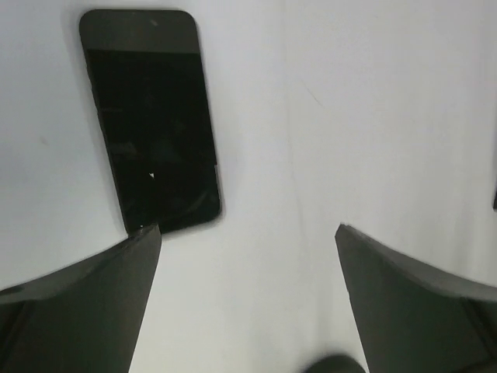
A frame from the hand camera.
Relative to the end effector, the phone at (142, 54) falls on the left.
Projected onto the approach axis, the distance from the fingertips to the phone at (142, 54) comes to 4.2 in.
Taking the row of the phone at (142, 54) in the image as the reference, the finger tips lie below it.
